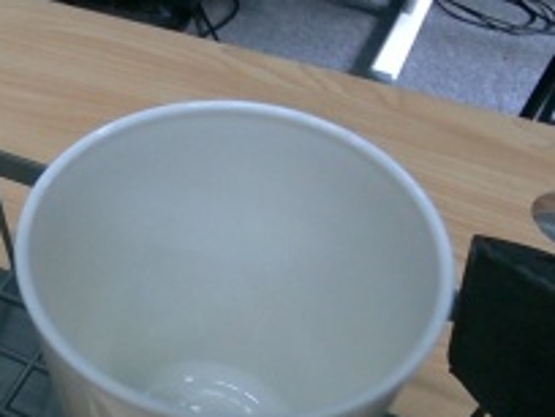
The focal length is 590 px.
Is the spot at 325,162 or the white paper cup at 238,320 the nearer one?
The spot at 325,162.
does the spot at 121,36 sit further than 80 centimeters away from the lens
No.
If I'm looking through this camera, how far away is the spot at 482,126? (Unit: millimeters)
About 401 millimeters.
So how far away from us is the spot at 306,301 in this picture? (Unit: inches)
About 5.8 inches.
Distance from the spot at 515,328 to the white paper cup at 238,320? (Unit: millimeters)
About 83 millimeters.
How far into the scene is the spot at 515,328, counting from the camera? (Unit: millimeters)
About 90 millimeters.
